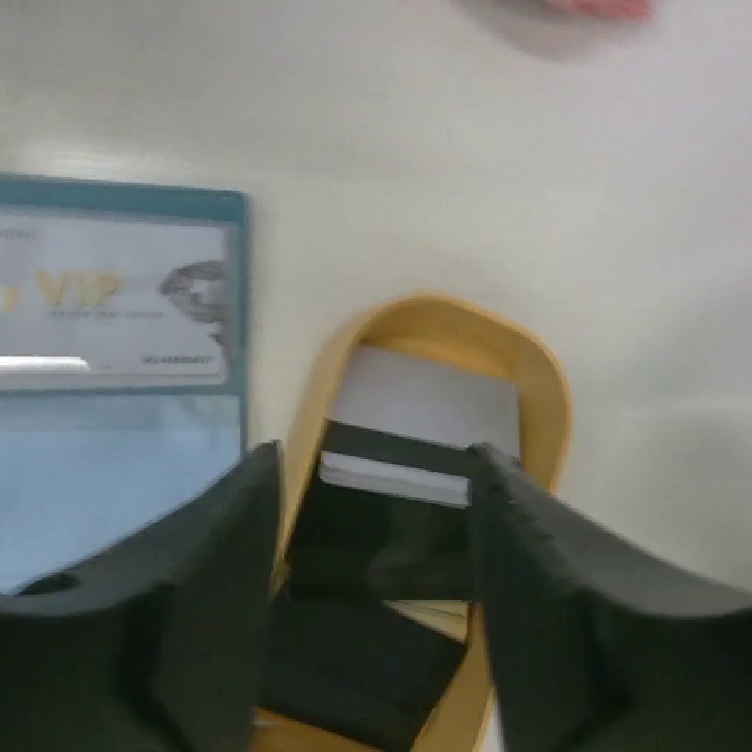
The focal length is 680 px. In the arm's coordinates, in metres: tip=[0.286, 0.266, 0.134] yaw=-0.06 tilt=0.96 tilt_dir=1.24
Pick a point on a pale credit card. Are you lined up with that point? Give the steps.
Pale credit card: at (91, 309)
Going straight down, the gripper lands at: (261, 428)
Offset right in the image ≈ -0.062 m
Offset up in the image ≈ 0.042 m
Image right, in the arm's axes = (cos(yaw), sin(yaw)) = (cos(-0.06), sin(-0.06)) = (0.998, -0.060)
Image up, in the arm's axes = (-sin(yaw), cos(yaw)) = (0.060, 0.998)
Move = offset right × image right + offset up × image up = -0.062 × (0.998, -0.060) + 0.042 × (0.060, 0.998) = (-0.059, 0.046) m
New position = tip + move = (0.286, 0.266) + (-0.059, 0.046) = (0.227, 0.312) m
Length of the move = √((-0.059)² + 0.046²) = 0.075 m
Lined up (within 0.02 m)? 0.075 ≥ 0.02, so no
